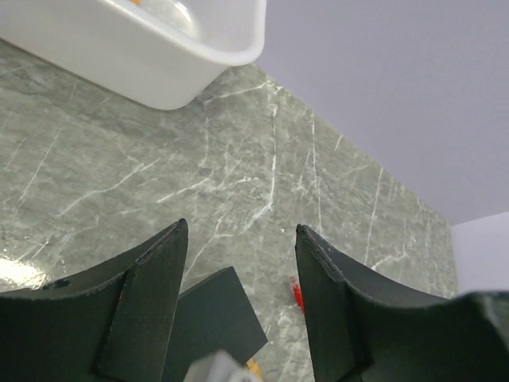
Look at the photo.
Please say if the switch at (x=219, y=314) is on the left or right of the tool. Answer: left
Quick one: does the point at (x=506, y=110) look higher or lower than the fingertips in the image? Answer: higher
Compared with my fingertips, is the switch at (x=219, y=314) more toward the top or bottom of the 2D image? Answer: bottom
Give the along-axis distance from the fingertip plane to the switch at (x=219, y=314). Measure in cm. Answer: about 3.2 centimetres
